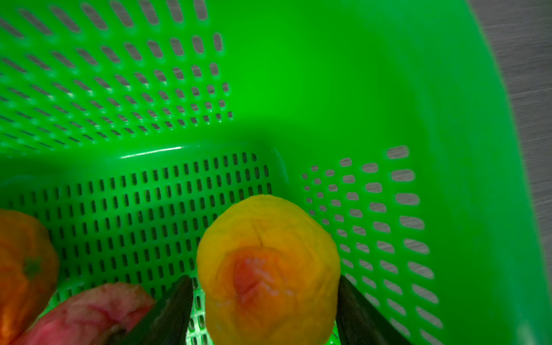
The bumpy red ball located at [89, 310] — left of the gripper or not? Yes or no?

yes

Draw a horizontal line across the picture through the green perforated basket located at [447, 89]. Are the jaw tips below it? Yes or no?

Yes.

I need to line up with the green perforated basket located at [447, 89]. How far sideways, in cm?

Should be 4.4 cm right.

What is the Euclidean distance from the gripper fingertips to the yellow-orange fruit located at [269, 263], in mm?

I estimate 30 mm.

